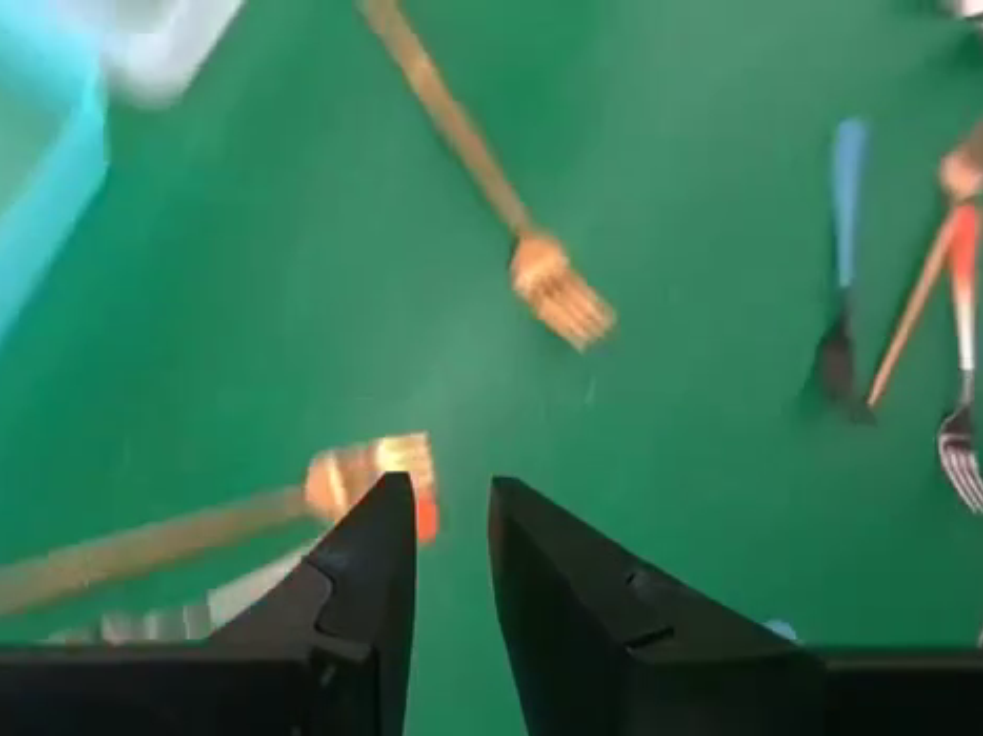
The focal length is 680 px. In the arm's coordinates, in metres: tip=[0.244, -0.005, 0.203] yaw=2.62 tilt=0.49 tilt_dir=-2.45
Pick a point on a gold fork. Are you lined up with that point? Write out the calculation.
Gold fork: pixel (135, 552)
Where the gripper would land: (332, 475)
Error right in the picture ≈ -0.087 m
Error up in the picture ≈ -0.034 m
Picture right, in the arm's axes = (cos(yaw), sin(yaw)) = (cos(2.62), sin(2.62)) = (-0.867, 0.498)
Picture up, in the arm's axes = (-sin(yaw), cos(yaw)) = (-0.498, -0.867)
Move = error right × picture right + error up × picture up = -0.087 × (-0.867, 0.498) + (-0.034) × (-0.498, -0.867) = (0.092, -0.014) m
Target = tip + move = (0.244, -0.005) + (0.092, -0.014) = (0.336, -0.019) m
Distance to move = √(0.092² + (-0.014)²) = 0.093 m
Lined up (within 0.02 m)? 0.093 ≥ 0.02, so no
